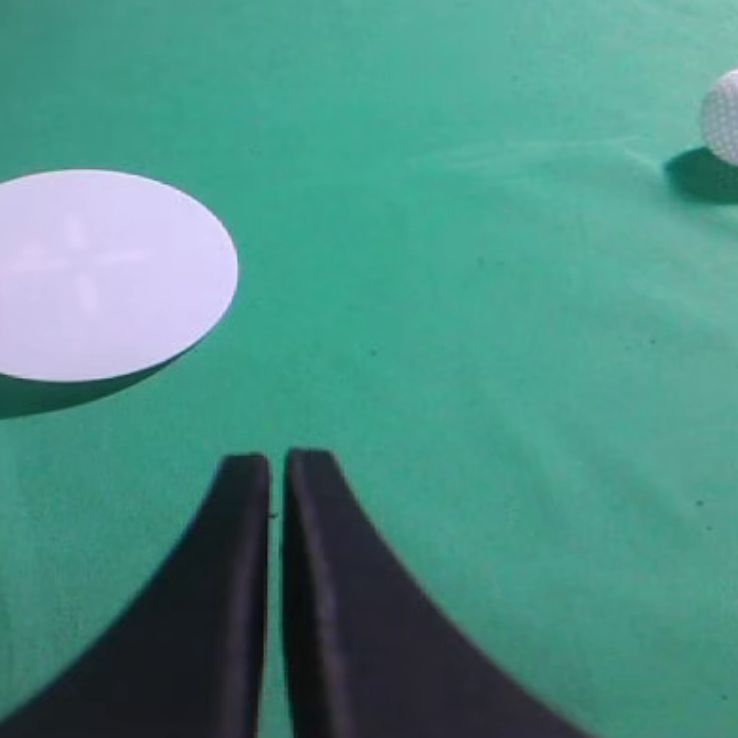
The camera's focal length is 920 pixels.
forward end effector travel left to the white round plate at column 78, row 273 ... 0.218 m
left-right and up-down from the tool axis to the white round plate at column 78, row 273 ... Left by 0.072 m / down by 0.048 m
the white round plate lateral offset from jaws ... Left by 0.072 m
